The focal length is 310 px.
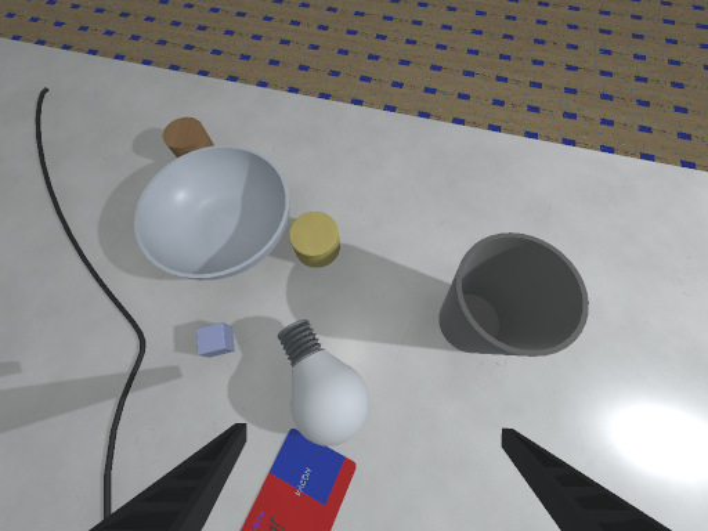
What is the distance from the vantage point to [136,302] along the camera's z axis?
0.267 meters

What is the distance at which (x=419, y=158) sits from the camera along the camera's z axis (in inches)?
12.48

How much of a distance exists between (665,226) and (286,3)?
2067 mm

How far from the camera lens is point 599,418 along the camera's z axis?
22.8cm

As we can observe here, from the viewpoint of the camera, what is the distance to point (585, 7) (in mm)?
1623

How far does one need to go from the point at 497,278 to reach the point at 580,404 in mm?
113

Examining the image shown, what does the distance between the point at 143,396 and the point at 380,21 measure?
1958mm

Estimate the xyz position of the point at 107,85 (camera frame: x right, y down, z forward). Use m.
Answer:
(-0.288, -0.211, 0.365)

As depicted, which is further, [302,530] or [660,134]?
[660,134]

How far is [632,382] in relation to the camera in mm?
236

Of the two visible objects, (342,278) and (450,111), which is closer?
(342,278)

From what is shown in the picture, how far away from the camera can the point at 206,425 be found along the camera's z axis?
0.757 feet

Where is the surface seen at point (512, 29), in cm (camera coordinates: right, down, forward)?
(79.7, -118.7, 157.0)

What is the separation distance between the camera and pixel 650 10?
160.5 centimetres

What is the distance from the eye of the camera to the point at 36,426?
233mm

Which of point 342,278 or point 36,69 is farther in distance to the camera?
point 36,69

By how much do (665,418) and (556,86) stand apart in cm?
166.4
